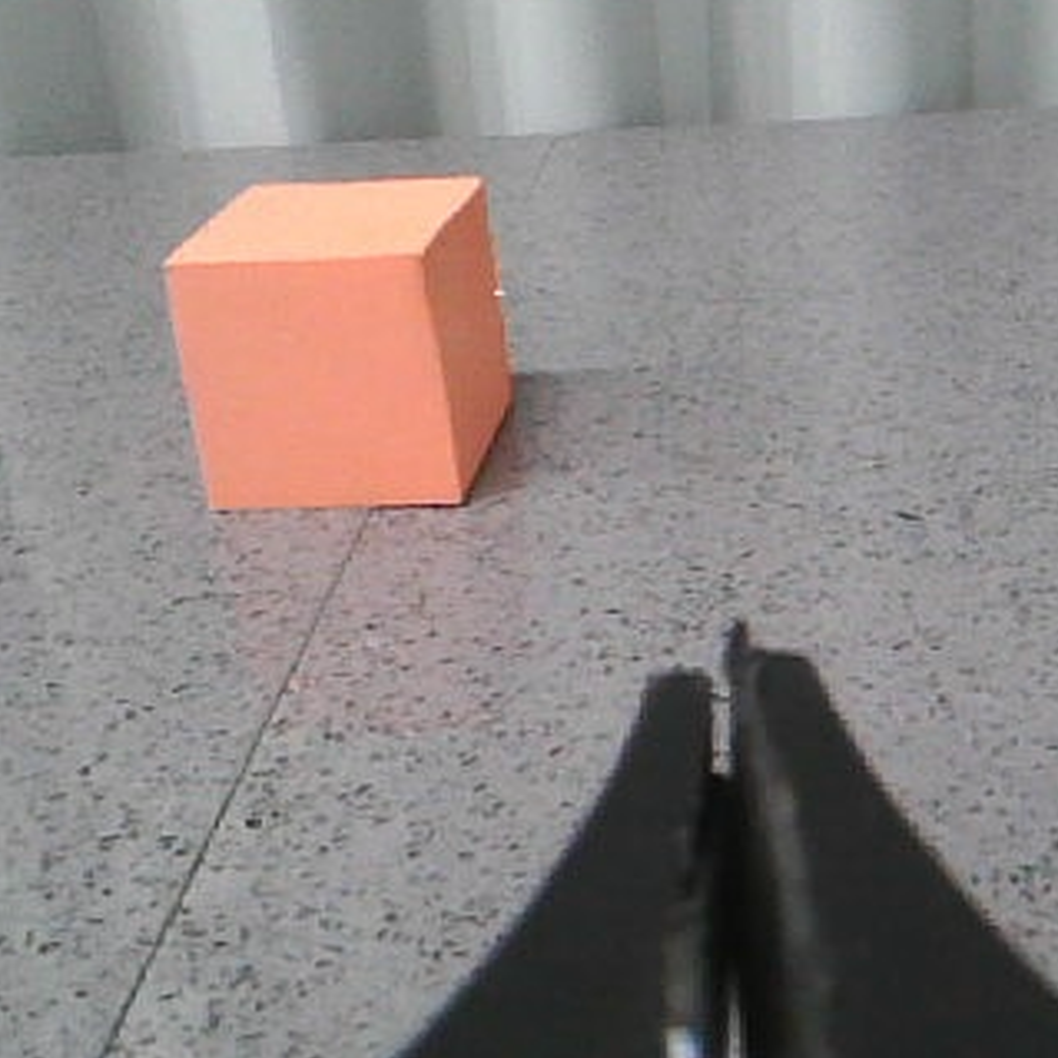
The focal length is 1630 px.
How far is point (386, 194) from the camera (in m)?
0.406
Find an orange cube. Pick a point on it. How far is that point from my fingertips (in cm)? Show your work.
Where the fingertips would meet: at (744, 784), depth ≈ 11.7 cm
Orange cube: at (333, 346), depth ≈ 36.9 cm
Forward = object depth - fingertip depth = 36.9 - 11.7 = 25.2 cm
Right of the fingertips ≈ -8.6 cm
Down from the fingertips ≈ -3.0 cm
Distance = √(forward² + right² + down²) = √(25.2² + (-8.6)² + (-3.0)²) = 26.8 cm
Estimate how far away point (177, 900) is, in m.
0.259
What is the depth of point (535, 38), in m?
0.692
